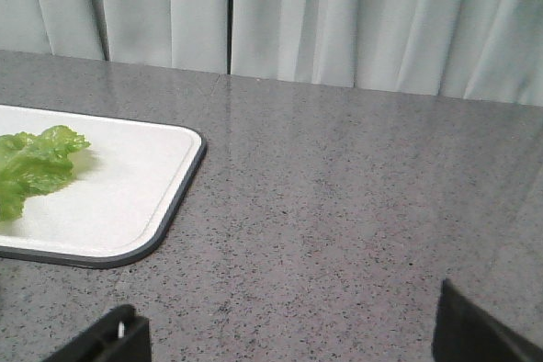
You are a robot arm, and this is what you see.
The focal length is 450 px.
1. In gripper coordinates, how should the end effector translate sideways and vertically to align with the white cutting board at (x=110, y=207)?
16.0 cm to the left, 7.1 cm down
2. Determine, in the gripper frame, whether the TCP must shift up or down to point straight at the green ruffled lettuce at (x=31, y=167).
down
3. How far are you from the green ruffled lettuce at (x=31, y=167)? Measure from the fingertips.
approximately 39.5 cm
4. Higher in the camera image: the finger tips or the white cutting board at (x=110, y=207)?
the white cutting board at (x=110, y=207)
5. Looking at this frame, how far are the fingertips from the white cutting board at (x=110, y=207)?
approximately 33.7 cm
